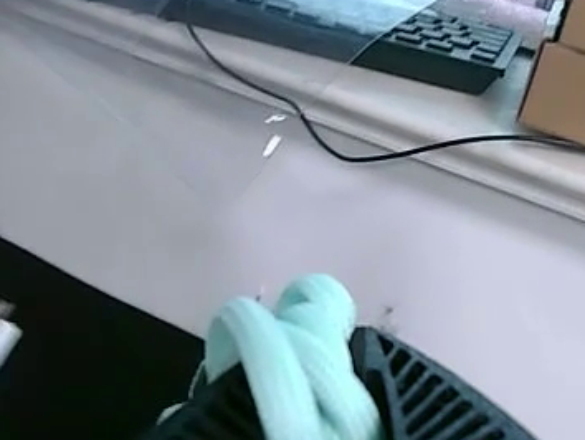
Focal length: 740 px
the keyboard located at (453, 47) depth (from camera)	48.1 centimetres
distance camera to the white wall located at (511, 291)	46.8 centimetres
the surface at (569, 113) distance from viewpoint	38.8 centimetres
